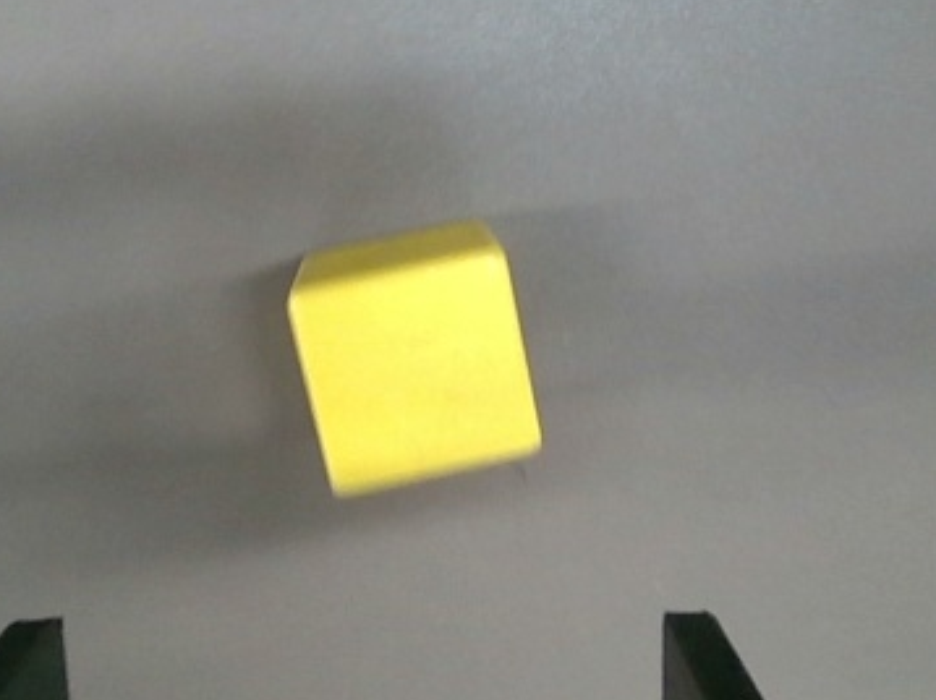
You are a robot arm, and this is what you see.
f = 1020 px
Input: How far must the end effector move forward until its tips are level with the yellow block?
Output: Around 6.3 cm to go.
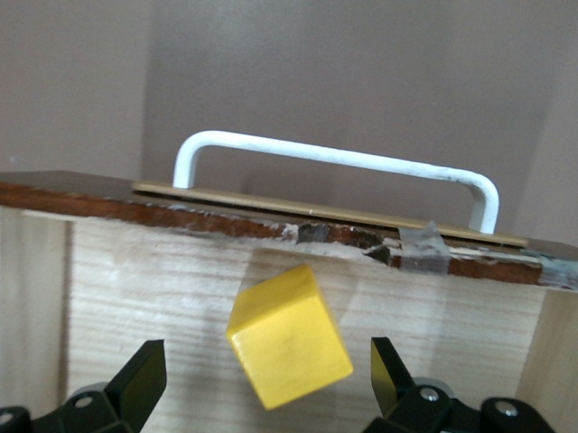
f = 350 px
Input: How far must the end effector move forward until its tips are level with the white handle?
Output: Around 1.6 cm to go.
